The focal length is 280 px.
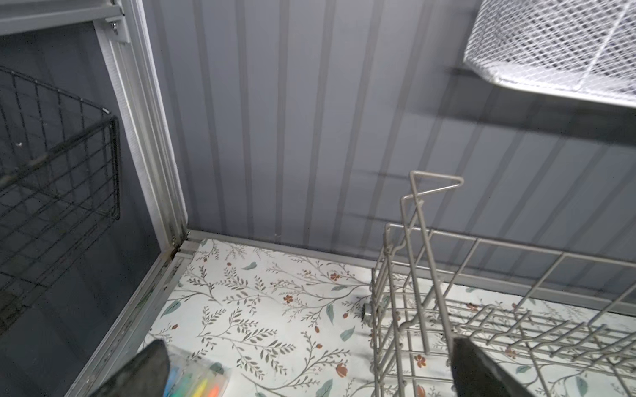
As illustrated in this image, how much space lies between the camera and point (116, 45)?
35.7cm

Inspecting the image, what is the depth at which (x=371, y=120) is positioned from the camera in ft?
1.369

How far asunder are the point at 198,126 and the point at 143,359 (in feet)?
1.402

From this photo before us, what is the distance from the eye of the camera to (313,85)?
15.66 inches

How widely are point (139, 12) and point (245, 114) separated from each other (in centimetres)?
17.8

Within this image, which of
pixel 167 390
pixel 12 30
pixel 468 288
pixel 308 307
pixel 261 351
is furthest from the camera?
pixel 468 288

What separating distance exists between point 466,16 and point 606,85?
15.7cm

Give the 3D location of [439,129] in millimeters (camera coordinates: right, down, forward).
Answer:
(174, -94, 414)

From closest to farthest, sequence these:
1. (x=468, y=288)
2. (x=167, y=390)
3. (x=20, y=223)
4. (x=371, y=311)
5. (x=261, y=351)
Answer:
(x=20, y=223), (x=167, y=390), (x=261, y=351), (x=371, y=311), (x=468, y=288)

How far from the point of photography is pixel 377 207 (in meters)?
0.506

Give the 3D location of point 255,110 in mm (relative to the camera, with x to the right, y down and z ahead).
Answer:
(-96, -125, 428)

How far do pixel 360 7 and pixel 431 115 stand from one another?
16.4 cm

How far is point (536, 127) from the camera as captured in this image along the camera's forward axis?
0.397m

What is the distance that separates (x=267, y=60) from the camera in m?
0.385

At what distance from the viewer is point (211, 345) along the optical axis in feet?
1.320

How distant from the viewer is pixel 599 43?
23.2 centimetres

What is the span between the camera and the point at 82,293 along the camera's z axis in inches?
15.07

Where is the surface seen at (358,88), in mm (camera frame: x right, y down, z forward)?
(56, -144, 393)

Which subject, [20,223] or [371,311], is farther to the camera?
[371,311]

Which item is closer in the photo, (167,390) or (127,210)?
(167,390)

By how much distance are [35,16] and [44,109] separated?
3.29 inches

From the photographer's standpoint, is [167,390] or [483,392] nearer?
[483,392]

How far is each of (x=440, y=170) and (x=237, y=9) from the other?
0.359 metres
